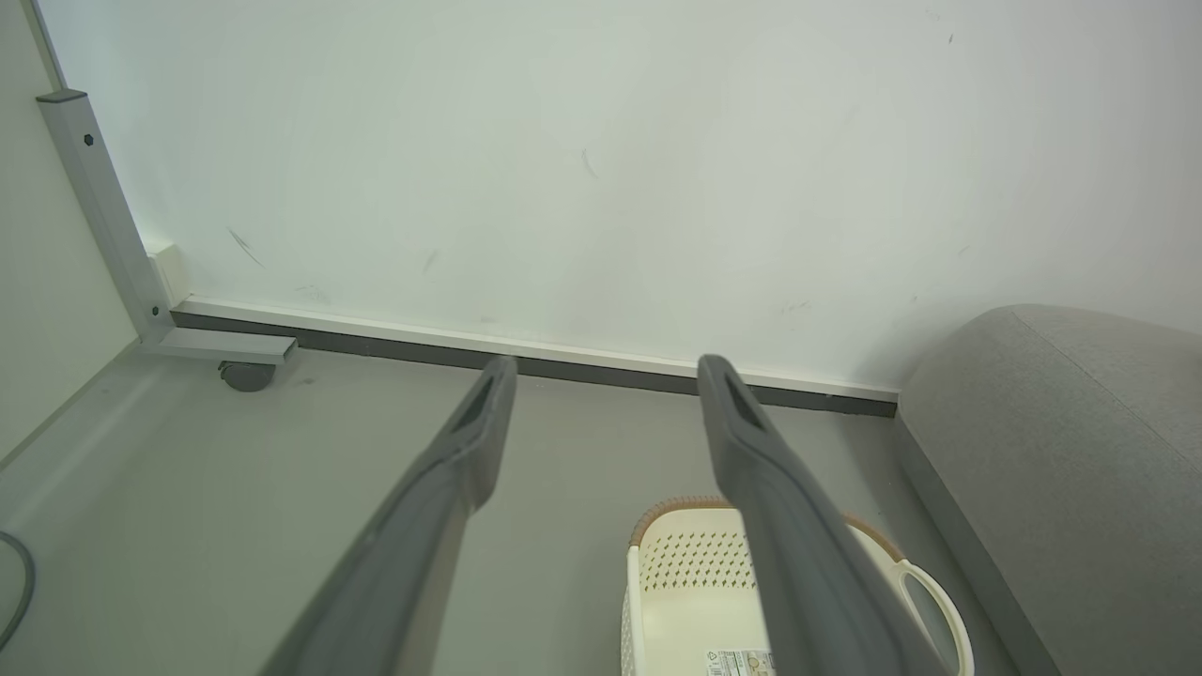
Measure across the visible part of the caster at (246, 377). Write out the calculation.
True size ≈ 6.7 cm
Edge pixels: (220, 376), (272, 378)
Size in the image = √((272 − 220)² + (378 − 376)²) = 52 px
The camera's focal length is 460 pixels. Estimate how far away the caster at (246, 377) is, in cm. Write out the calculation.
Depth = focal length × true size / size in the image = 460 × 6.7 / 52 = 59.3 cm
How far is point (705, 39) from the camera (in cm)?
51.1
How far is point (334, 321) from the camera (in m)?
0.689
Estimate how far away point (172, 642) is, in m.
0.405
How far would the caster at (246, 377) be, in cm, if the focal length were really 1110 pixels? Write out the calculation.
Depth = focal length × true size / size in the image = 1110 × 6.7 / 52 = 143.0 cm
